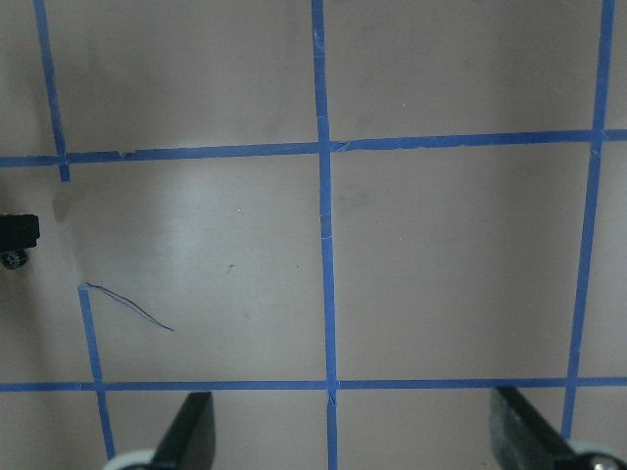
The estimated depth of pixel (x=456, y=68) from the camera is 15.3 in.
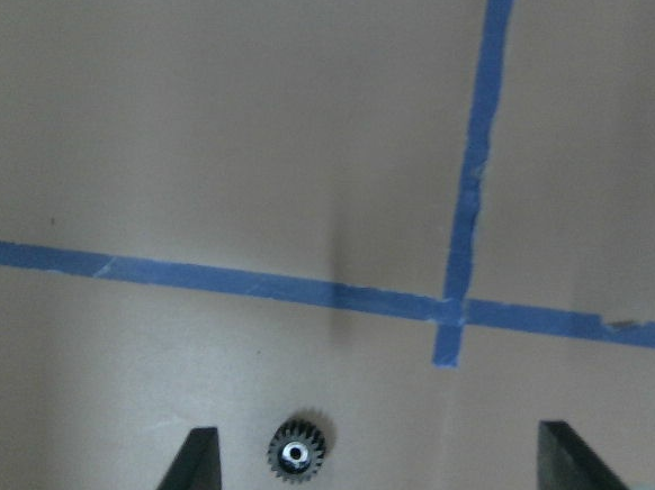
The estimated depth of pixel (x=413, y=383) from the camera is 8.0 in.
